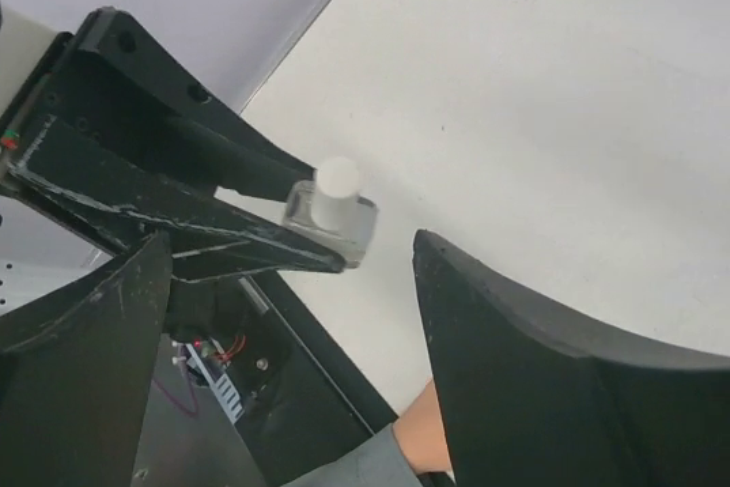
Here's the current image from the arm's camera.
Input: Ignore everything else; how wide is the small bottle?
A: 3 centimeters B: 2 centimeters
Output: A
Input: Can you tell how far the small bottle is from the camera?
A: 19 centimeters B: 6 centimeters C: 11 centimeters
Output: A
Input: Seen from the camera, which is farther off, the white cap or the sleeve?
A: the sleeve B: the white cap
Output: A
